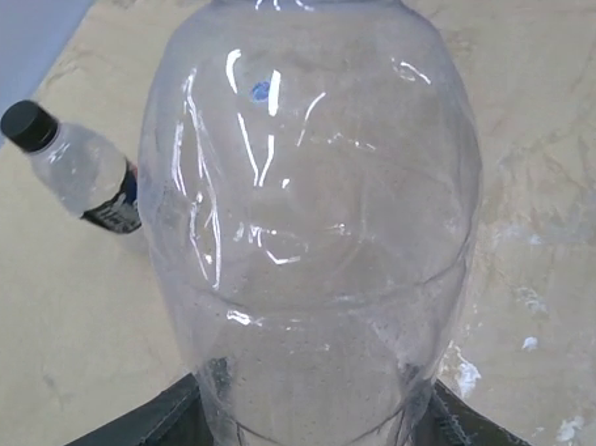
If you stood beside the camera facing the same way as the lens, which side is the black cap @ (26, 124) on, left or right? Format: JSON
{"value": "left"}
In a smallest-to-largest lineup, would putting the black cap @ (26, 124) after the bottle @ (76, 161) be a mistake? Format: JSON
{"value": "yes"}
